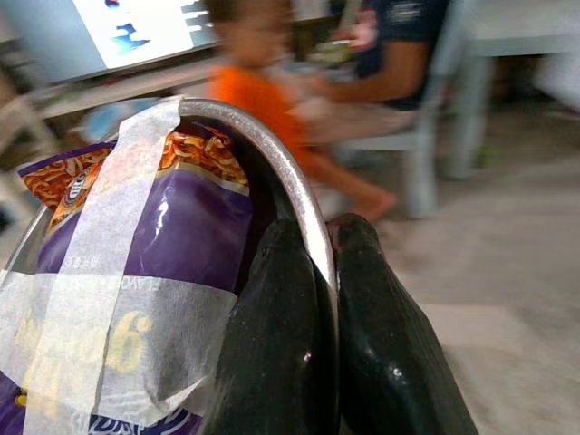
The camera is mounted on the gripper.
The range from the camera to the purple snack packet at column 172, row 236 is 10cm.
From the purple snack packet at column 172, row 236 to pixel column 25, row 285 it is 10cm.
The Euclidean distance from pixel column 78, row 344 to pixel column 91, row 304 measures 1cm.
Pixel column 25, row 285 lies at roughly 15cm from the camera.
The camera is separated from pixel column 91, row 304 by 10cm.
